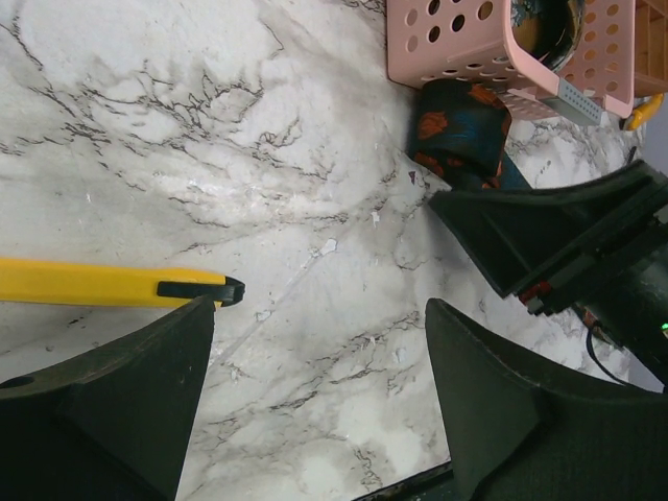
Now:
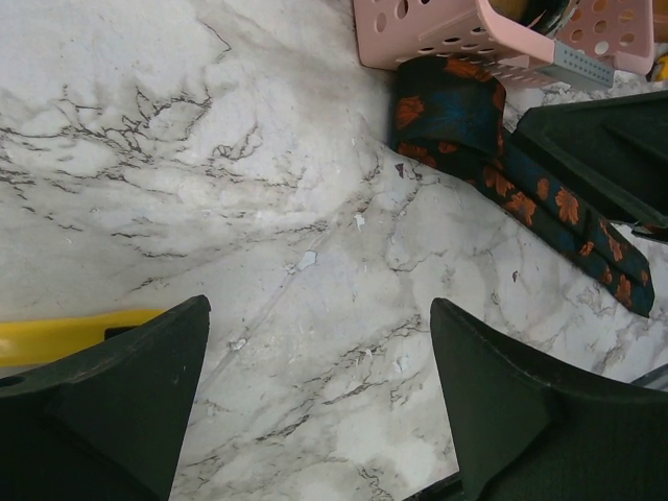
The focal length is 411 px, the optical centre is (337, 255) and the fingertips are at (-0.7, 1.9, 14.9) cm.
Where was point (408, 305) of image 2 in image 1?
[409, 301]
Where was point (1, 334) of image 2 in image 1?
[69, 273]
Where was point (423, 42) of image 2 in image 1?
[450, 64]
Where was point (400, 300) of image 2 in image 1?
[403, 295]
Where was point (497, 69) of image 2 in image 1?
[504, 98]
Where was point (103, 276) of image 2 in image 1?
[158, 235]
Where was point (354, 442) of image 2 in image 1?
[353, 423]
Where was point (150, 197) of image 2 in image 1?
[204, 169]
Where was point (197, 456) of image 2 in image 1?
[218, 416]
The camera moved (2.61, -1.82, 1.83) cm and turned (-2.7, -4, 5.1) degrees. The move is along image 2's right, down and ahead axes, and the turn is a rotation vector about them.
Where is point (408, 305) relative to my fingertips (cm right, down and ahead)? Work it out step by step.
Same point in image 1: (409, 301)
Lens distortion: small
Corrected for the turn = (409, 301) rotated by (2.7, 4, -5.1) degrees = (442, 274)
Shift in x = 442 − 408 = 34 px
Pixels from centre = 442 − 337 = 105 px
Depth = (focal length × move right − pixels from centre × move ahead) / shift = (411 × 2.61 − 105 × 1.83) / 34 = (1072.71 − 192.15) / 34 = 880.56 / 34 = 25.9 cm
Right of the camera = (x − centre x) × depth / focal length = (408 − 337) × 25.9 / 411 = 4.5 cm
Down from the camera = (y − centre y) × depth / focal length = (305 − 255) × 25.9 / 411 = 3.2 cm
From the fingertips = (right, down, depth) − fingertips = (4.5, 3.2, 25.9) − (-0.7, 1.9, 14.9) = (5.2, 1.3, 11.0) cm
Is that point where the fingertips would close? no
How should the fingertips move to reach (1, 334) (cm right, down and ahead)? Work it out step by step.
Same point in image 1: (69, 273)
Lens distortion: small
Corrected for the turn = (69, 273) rotated by (2.7, 4, -5.1) degrees = (110, 275)
Shift in x = 110 − 1 = 109 px
Pixels from centre = 110 − 337 = -227 px
Depth = (focal length × move right − pixels from centre × move ahead) / shift = (411 × 2.61 − (-227) × 1.83) / 109 = (1072.71 − (-415.41)) / 109 = 1488.12 / 109 = 13.7 cm
Right of the camera ≈ -11.4 cm
Down from the camera ≈ 2.7 cm
From the fingertips = (right, down, depth) − fingertips = (-11.4, 2.7, 13.7) − (-0.7, 1.9, 14.9) = (-10.7, 0.8, -1.2) cm
Is that point where the fingertips would close? no
